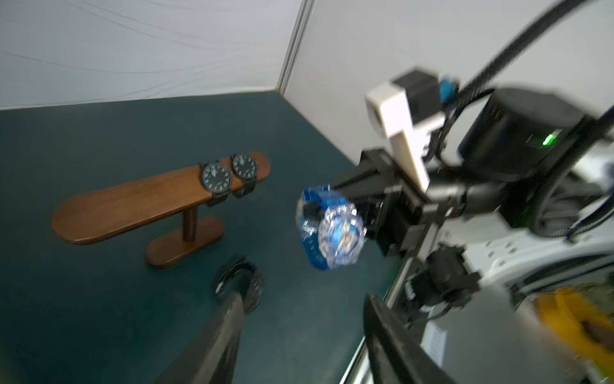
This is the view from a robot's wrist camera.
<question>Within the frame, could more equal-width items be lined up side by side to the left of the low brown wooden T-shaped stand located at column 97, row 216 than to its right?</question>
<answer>no</answer>
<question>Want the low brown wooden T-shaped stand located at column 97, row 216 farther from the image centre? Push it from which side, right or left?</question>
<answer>right</answer>
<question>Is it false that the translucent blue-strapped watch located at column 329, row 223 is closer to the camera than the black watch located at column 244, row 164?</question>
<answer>no</answer>
